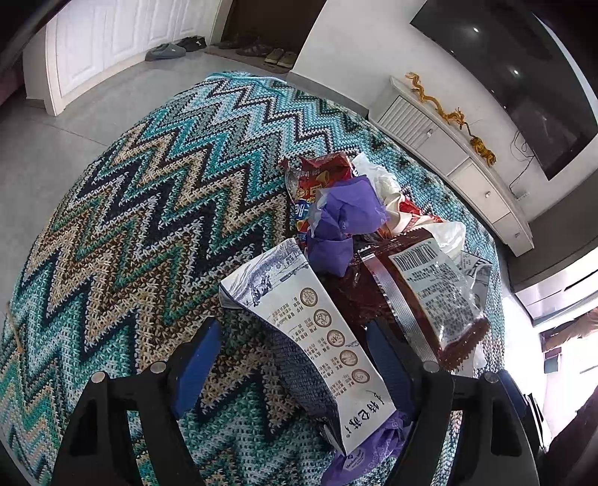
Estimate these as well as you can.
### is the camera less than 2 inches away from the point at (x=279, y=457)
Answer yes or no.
no

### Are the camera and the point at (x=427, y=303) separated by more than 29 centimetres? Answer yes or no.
no

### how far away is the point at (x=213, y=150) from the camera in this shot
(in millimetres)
180

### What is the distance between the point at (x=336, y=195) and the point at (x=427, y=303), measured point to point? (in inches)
3.2

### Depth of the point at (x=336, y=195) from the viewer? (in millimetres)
123

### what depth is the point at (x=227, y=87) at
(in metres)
0.228

